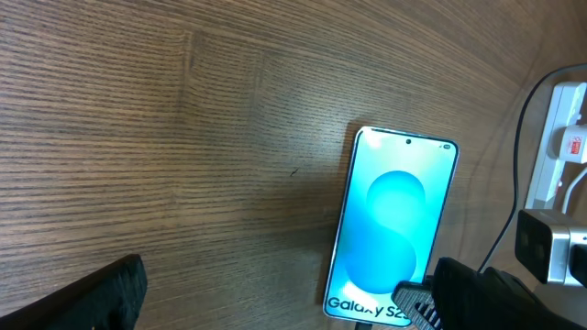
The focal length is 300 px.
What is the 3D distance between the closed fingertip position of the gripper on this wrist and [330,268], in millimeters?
133

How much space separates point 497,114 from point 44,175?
0.394 m

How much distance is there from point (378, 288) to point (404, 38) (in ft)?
0.597

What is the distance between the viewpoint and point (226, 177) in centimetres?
15.7

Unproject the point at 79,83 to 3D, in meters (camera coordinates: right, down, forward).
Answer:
(-0.081, -0.031, 0.112)

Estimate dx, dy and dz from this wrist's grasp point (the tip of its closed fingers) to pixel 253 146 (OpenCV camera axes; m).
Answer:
(-0.021, -0.044, 0.067)

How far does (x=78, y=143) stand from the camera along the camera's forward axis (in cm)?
11.6

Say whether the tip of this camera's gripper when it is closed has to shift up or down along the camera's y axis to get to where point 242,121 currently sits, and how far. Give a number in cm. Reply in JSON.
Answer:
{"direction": "up", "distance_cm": 5.7}

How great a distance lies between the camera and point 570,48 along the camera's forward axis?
1.360 ft

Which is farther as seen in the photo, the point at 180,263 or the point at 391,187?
the point at 391,187

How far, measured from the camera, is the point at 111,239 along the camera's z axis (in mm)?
132

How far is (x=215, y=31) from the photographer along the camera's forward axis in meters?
0.136

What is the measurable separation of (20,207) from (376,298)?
0.215 m

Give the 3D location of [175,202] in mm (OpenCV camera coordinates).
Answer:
(-58, 18, 145)

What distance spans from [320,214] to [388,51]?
0.398 feet

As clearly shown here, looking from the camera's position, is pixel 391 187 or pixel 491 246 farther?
pixel 491 246

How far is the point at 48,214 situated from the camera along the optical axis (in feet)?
0.381

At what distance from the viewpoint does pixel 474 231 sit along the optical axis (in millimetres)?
376

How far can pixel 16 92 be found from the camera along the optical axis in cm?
10.3

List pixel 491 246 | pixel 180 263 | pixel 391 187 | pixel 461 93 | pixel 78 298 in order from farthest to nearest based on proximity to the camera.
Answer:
pixel 491 246, pixel 461 93, pixel 391 187, pixel 180 263, pixel 78 298

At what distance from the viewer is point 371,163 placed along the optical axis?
0.656 feet

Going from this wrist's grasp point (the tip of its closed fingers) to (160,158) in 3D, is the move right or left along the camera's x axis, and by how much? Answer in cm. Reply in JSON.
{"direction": "left", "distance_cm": 6.0}

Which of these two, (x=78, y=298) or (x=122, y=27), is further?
(x=122, y=27)

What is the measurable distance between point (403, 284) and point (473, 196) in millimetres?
194

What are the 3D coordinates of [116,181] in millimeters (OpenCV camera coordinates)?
(-77, 7, 127)

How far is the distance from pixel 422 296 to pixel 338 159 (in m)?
0.116

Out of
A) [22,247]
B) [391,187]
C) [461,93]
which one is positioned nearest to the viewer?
[22,247]
